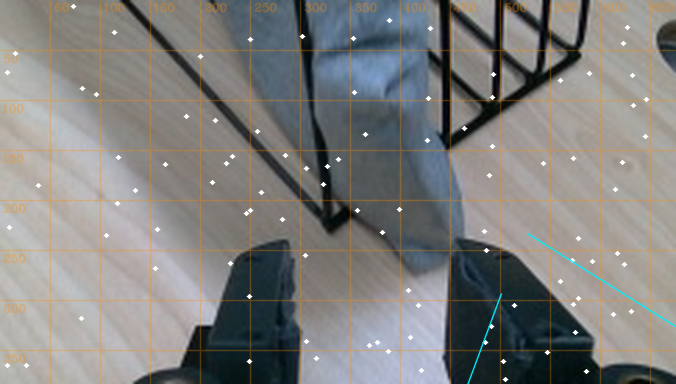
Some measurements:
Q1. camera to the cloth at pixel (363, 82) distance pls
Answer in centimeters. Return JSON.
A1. {"result_cm": 17.1}

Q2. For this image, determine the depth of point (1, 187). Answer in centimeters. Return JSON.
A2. {"result_cm": 20.3}

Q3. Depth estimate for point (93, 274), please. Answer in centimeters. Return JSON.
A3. {"result_cm": 19.3}

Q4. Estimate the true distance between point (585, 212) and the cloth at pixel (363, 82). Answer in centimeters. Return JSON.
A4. {"result_cm": 12.6}

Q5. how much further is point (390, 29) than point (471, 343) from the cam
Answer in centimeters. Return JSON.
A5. {"result_cm": 8.4}

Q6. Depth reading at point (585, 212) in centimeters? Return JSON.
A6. {"result_cm": 24.7}

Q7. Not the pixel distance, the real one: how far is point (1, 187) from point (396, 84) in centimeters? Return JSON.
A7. {"result_cm": 13.7}

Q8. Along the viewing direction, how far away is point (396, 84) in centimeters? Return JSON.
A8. {"result_cm": 17.3}

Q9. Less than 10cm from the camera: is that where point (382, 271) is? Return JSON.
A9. {"result": false}

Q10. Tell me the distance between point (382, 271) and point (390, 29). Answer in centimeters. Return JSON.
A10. {"result_cm": 8.4}

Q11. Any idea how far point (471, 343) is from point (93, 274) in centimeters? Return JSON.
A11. {"result_cm": 14.5}

